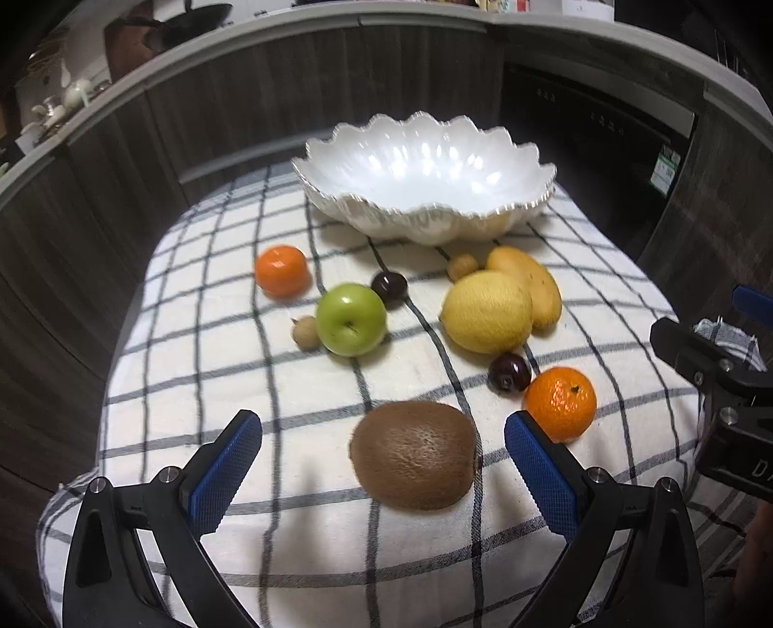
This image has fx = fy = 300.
Question: How distant is the white scalloped bowl at (422, 179) from the green apple at (350, 315)?
Answer: 0.265 meters

Question: Can you tell how far the white scalloped bowl at (422, 179) is from the camera?
Answer: 0.355 meters

Question: What would you say the width of the green apple at (350, 315) is?
Answer: 0.044 meters

Question: Find the distance between the brown kiwi at (411, 452) and the camera.
Answer: 0.120 meters

